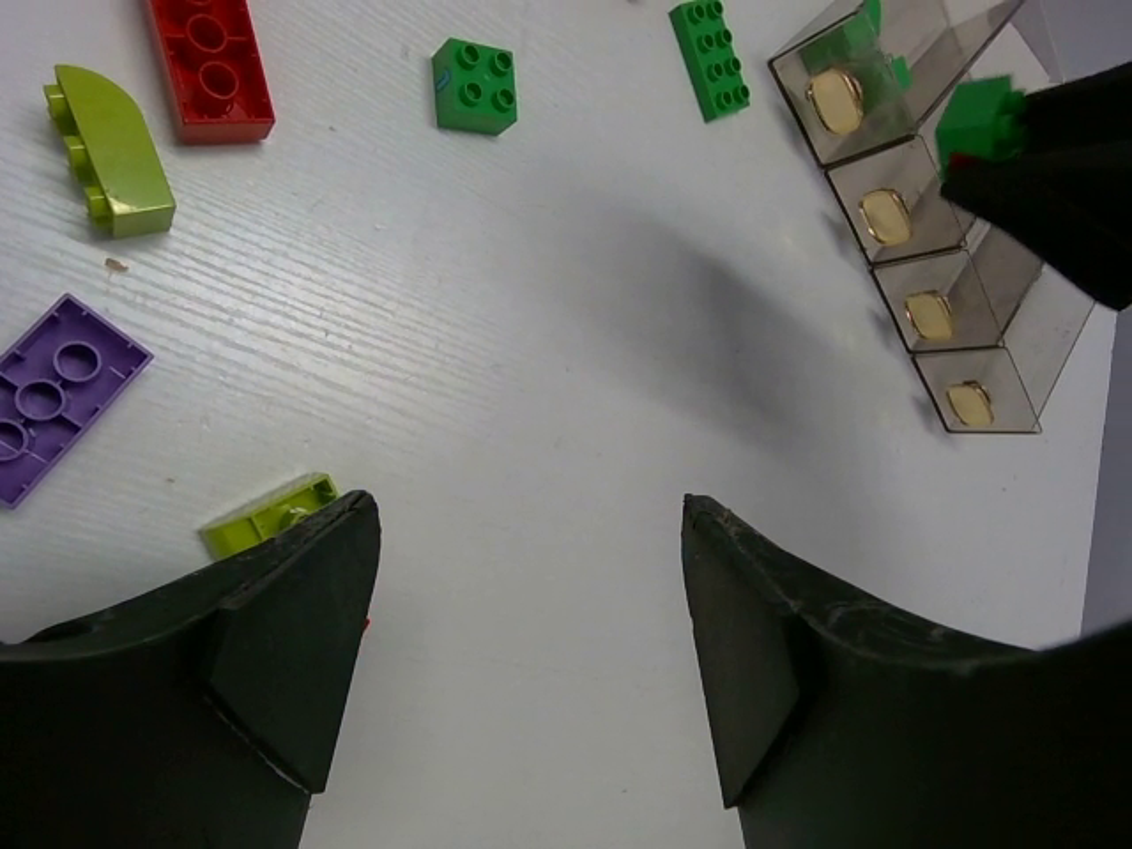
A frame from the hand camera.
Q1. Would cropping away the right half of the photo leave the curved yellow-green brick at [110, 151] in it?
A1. yes

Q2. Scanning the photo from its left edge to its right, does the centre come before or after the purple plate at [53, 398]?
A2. after

